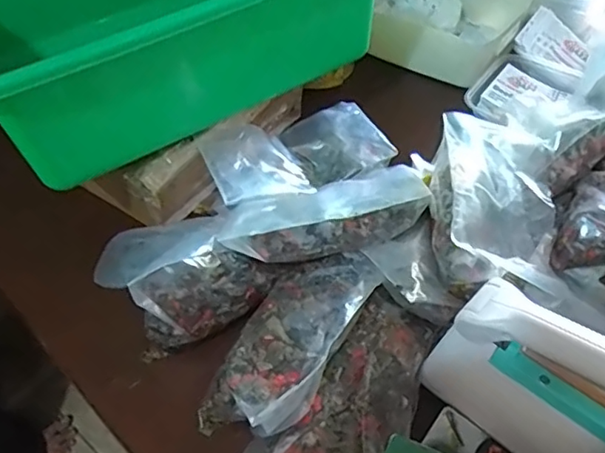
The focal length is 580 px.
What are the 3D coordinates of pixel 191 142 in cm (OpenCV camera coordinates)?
(-10.2, -7.8, 55.4)

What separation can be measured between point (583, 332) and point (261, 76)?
0.408 metres

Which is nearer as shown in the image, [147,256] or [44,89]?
[44,89]

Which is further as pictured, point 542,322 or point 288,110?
point 288,110

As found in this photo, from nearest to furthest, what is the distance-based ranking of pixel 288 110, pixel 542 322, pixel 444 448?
pixel 542 322 < pixel 444 448 < pixel 288 110

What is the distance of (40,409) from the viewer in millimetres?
1381

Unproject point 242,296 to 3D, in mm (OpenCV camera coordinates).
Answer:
(-49, 60, 496)

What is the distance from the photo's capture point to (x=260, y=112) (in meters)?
0.608

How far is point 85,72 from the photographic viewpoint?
43.8 centimetres

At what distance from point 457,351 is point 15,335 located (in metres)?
1.119

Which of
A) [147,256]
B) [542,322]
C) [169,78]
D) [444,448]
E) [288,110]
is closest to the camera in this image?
[542,322]

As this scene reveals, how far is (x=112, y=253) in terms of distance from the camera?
1.620 feet

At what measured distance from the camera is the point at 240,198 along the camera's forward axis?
540 mm

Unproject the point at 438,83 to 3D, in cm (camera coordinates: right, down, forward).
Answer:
(18.8, -19.4, 78.8)

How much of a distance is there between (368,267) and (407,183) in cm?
8.2

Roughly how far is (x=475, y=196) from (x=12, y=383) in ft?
3.962

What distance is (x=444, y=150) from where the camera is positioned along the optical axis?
508 mm

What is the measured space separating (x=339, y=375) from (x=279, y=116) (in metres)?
0.327

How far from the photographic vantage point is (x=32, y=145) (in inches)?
19.19

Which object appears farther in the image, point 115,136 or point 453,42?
point 453,42

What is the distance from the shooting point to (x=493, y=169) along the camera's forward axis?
0.480m

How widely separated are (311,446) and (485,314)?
0.505 feet

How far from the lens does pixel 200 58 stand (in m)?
0.538
